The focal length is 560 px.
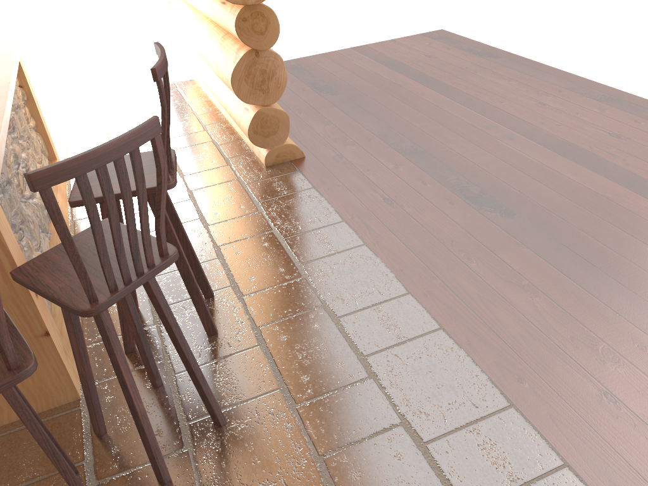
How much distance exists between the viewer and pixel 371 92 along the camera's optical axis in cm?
550

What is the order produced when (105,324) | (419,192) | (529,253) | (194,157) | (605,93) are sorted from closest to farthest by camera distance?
(105,324) → (529,253) → (419,192) → (194,157) → (605,93)

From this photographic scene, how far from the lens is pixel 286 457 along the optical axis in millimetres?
2158

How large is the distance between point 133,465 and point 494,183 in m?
2.79

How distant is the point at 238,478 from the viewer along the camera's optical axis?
2.10 metres

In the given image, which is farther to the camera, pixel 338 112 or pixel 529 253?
pixel 338 112

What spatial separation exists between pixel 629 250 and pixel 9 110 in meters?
3.03

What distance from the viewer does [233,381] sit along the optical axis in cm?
250

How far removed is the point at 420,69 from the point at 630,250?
3503mm

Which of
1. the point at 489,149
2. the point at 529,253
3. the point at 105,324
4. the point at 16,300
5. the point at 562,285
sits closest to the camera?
the point at 105,324

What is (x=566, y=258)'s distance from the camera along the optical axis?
3.04m

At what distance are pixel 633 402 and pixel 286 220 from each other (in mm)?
2167

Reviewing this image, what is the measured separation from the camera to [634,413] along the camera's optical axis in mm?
2192

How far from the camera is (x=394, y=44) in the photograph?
6839 mm

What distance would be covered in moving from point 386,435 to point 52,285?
52.6 inches

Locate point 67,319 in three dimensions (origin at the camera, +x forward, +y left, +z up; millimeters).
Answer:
(1955, 894, -268)

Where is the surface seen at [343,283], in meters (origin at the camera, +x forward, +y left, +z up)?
(3.02, -0.10, -0.22)

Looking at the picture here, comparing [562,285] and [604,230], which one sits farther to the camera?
[604,230]

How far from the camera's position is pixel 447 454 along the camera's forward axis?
211cm

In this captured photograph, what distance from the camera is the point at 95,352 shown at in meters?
2.73

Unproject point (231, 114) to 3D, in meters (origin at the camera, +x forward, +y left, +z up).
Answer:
(4.47, 0.73, 1.02)

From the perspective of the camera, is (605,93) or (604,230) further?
(605,93)

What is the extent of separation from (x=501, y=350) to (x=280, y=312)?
108 centimetres
